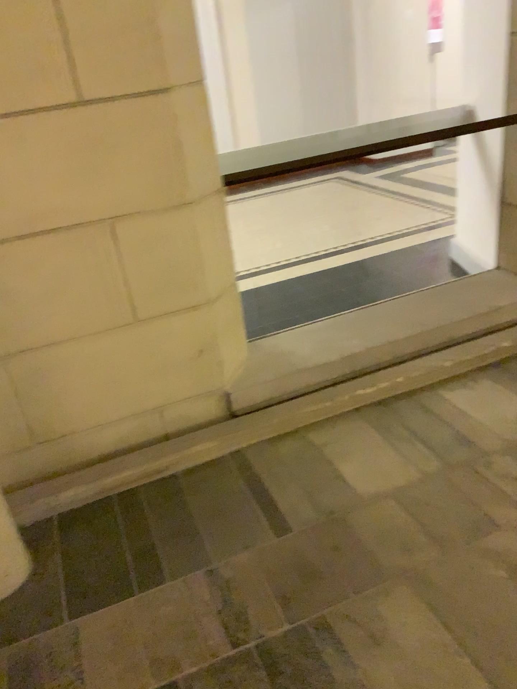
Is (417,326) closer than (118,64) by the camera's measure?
No

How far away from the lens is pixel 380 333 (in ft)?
8.89

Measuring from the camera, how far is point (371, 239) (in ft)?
14.4

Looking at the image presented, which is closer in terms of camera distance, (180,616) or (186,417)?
(180,616)

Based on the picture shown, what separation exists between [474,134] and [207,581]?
270 centimetres

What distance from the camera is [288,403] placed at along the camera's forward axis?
95.3 inches

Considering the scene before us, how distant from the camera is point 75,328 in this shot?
2127mm

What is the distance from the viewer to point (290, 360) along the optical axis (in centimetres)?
257

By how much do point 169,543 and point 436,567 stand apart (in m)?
0.82

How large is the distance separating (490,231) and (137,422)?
232 centimetres

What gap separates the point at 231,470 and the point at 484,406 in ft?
3.44

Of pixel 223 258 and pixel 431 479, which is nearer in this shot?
pixel 431 479

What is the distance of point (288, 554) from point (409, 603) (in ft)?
1.25

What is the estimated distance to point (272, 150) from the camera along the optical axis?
9.37 feet

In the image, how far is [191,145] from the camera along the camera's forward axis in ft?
6.66

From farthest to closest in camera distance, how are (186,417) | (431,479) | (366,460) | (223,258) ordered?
(186,417) > (223,258) > (366,460) > (431,479)

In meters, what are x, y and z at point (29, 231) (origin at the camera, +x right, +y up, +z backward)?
(-0.77, 0.36, -1.95)

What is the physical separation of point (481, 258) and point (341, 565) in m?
2.32

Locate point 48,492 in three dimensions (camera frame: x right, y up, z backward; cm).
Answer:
(-70, -52, -192)

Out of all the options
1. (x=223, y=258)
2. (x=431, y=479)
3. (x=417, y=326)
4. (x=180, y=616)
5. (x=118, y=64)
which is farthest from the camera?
(x=417, y=326)

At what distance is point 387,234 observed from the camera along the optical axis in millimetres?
4461

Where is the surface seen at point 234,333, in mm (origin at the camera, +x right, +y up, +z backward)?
(-98, 14, -2432)

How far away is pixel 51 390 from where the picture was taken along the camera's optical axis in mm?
2186
